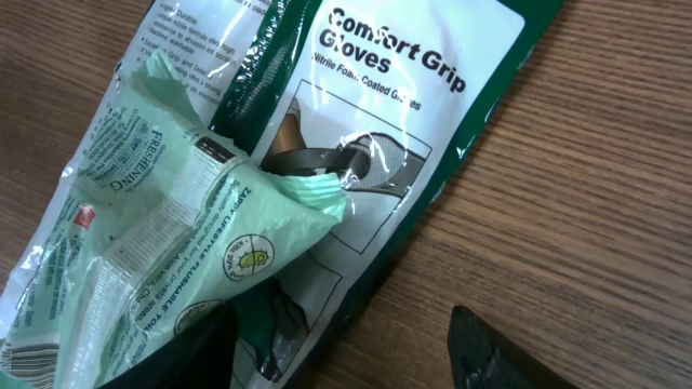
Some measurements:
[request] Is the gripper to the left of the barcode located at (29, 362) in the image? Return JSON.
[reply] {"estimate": false}
